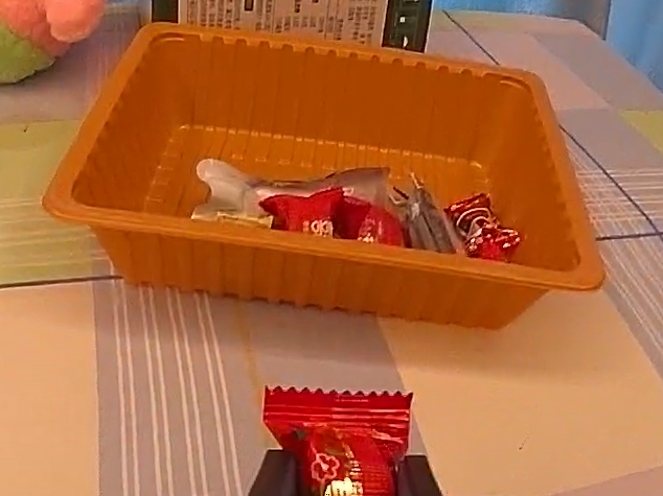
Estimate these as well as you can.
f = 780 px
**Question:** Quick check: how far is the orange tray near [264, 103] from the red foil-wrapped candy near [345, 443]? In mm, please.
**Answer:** 397 mm.

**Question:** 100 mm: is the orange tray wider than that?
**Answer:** Yes.

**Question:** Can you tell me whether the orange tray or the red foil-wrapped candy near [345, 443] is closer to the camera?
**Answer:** The red foil-wrapped candy.

